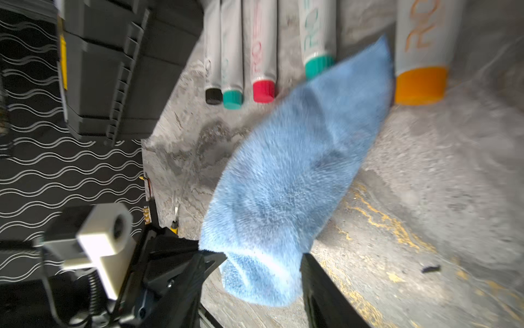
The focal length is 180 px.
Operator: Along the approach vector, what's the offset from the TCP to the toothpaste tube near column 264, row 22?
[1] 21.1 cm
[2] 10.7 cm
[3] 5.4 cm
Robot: 1
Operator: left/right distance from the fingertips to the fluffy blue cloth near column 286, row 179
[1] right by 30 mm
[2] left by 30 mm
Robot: 1
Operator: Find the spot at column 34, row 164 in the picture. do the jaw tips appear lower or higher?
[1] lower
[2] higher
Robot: 1
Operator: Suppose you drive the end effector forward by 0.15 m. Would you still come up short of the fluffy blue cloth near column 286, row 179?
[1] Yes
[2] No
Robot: 2
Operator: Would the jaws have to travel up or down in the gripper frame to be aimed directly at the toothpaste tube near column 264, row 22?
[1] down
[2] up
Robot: 2
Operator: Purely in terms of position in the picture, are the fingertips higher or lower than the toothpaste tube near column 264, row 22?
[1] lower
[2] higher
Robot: 1
